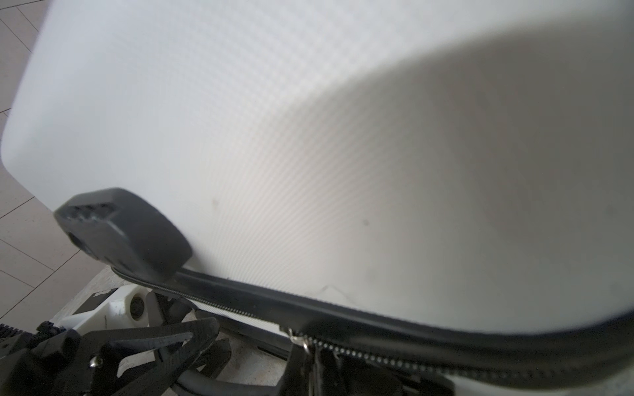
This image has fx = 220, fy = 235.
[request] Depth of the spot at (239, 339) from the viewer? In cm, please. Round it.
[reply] 22 centimetres
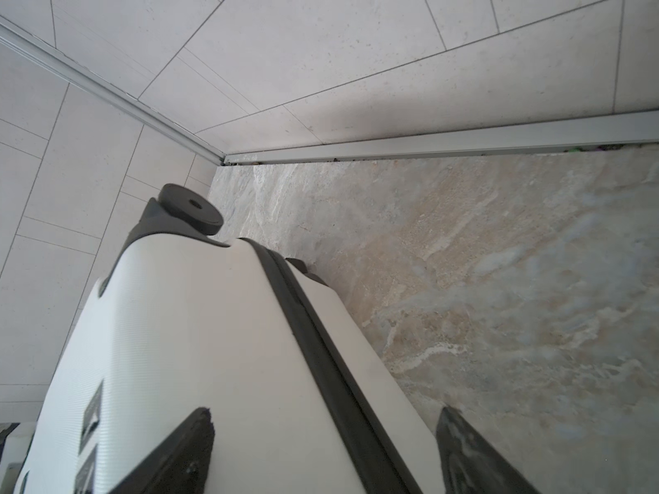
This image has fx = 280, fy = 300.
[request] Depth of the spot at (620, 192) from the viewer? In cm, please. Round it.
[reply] 20 centimetres
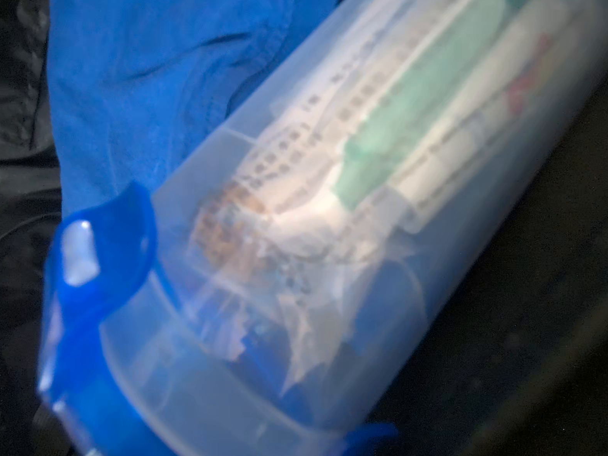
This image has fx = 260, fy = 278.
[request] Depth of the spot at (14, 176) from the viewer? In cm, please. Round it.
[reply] 21 centimetres
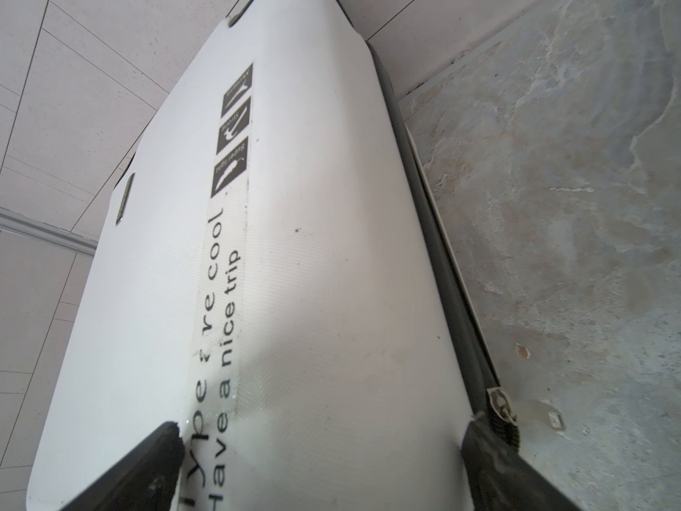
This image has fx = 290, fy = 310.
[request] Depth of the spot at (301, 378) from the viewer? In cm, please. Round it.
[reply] 8 centimetres
